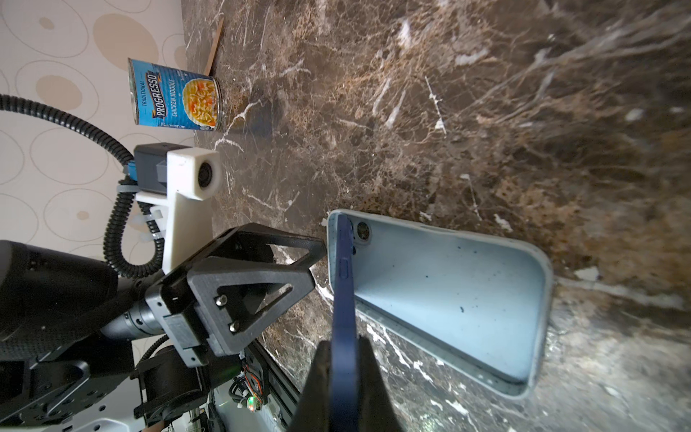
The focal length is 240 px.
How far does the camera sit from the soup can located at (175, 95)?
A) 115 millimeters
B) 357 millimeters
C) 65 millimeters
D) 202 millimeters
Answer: B
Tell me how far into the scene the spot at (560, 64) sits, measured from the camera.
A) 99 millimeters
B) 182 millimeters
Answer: A
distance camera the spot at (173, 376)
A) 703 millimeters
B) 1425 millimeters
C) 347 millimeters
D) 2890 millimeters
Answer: C
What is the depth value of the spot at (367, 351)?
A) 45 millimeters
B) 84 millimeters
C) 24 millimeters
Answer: B
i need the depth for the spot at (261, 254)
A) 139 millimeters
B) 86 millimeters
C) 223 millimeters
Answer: C
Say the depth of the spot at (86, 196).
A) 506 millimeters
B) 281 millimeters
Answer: A
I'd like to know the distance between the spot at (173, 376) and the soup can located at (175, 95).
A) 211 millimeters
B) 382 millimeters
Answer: B
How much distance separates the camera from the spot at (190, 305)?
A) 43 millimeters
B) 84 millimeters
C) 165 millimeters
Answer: C
